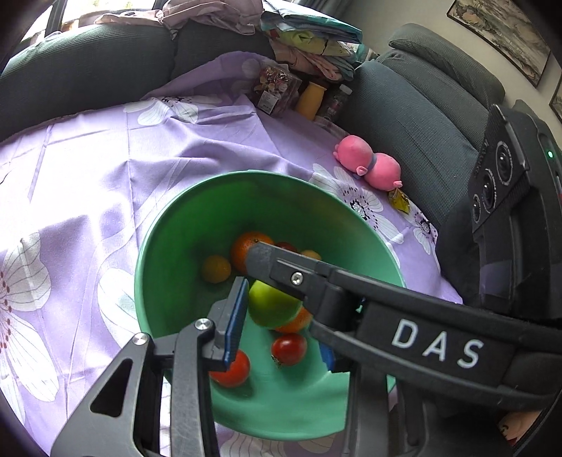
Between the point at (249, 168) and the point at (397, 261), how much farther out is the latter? 5 cm
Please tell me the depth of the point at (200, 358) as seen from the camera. 6 cm
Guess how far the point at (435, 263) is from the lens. 43 cm
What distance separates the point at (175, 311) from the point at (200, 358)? 9 cm
